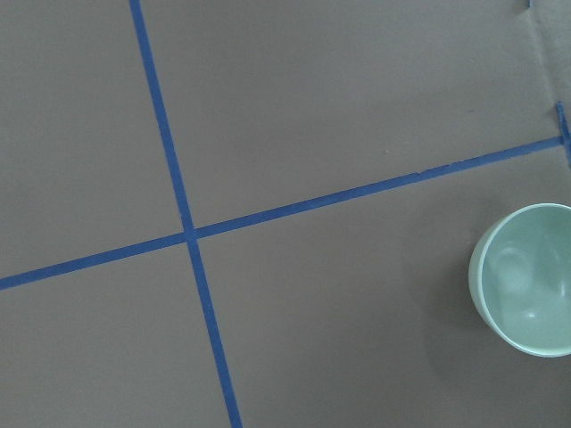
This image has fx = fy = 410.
(1) Say the depth of pixel x=231, y=51. I need it in centimeters. Tell me briefly.
Solution: By my estimate, pixel x=231, y=51 is 40.2 centimetres from the camera.
(2) Estimate the distance that separates pixel x=287, y=406 and pixel x=231, y=51. I need it in centimeters. Tell me briefly.
Solution: The distance of pixel x=287, y=406 from pixel x=231, y=51 is about 34.2 centimetres.
(3) From the viewpoint of this shot, is pixel x=287, y=406 under 59 centimetres away? Answer yes or no.
Solution: yes
(4) Depth estimate for pixel x=45, y=190, please. I need it in centimeters. Answer in a sentence.
Solution: Seen from the camera, pixel x=45, y=190 lies at a depth of 37.4 centimetres.
(5) Determine the distance from pixel x=45, y=190 to pixel x=363, y=296. I need it in centimeters. Answer in a sentence.
Solution: The segment joining pixel x=45, y=190 and pixel x=363, y=296 has a length of 31.1 centimetres.
(6) Estimate the camera's range to pixel x=440, y=123. I need it in centimeters. Tell me briefly.
Solution: Pixel x=440, y=123 sits 42.3 centimetres from the camera.
(7) Please determine how far apart pixel x=440, y=123 and pixel x=95, y=297 are. I need it in centimeters. Tell me briefly.
Solution: The straight-line distance between pixel x=440, y=123 and pixel x=95, y=297 is 37.2 centimetres.
(8) I'd like the distance from the camera to pixel x=67, y=397. I need it in centimeters. Tell me briefly.
Solution: Pixel x=67, y=397 has a depth from the camera of 36.5 centimetres.
